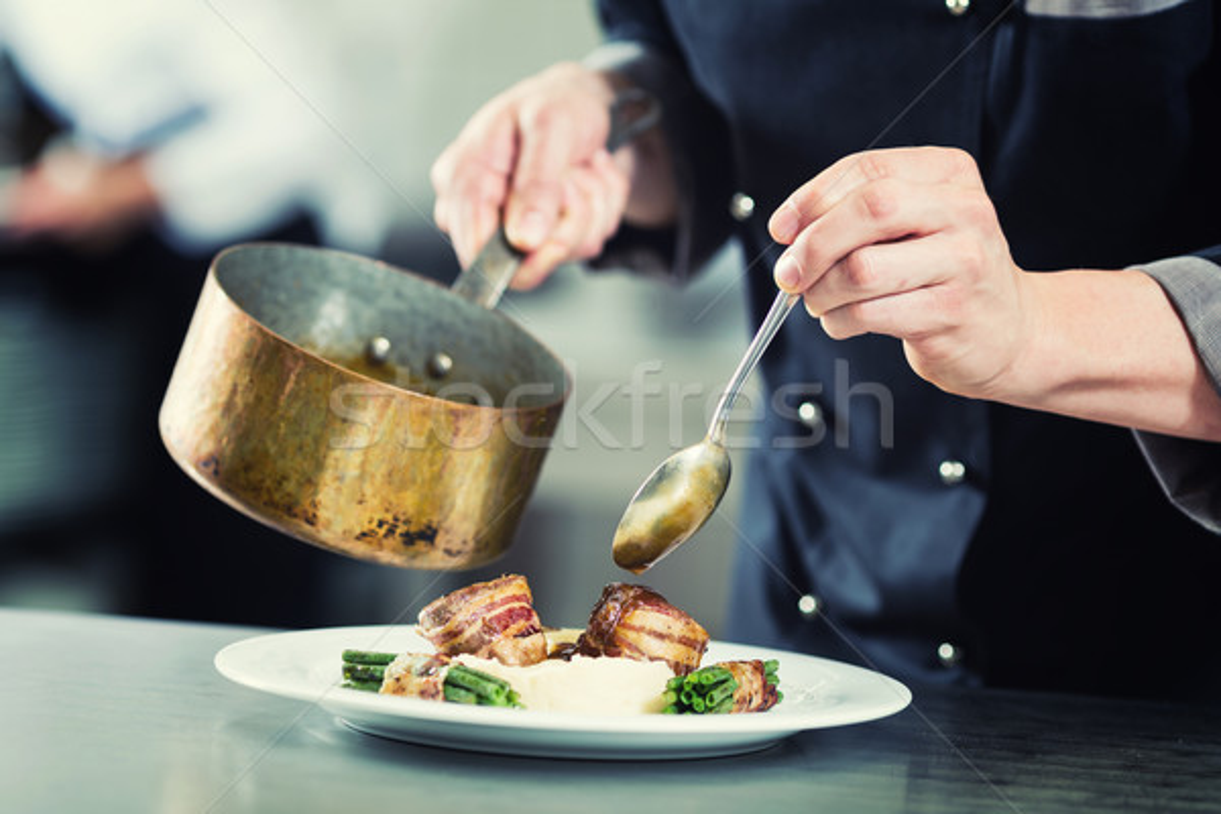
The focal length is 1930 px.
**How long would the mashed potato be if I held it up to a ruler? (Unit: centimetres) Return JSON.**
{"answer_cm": 8.4}

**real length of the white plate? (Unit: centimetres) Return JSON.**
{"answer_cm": 26.0}

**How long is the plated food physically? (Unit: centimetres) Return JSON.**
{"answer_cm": 17.6}

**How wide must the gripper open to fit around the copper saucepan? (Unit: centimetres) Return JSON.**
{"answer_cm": 18.2}

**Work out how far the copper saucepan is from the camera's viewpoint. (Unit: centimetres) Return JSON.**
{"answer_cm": 82.7}

